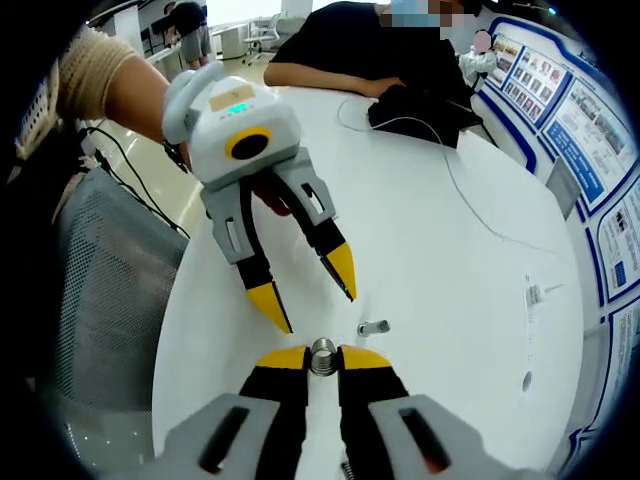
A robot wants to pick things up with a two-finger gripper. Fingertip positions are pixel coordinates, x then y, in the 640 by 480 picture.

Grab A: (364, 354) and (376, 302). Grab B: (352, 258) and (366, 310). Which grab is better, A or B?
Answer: A

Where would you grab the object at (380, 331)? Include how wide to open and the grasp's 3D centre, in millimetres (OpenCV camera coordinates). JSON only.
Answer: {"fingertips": [[368, 300], [375, 357]], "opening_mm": 58, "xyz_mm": [46, 80, 191]}

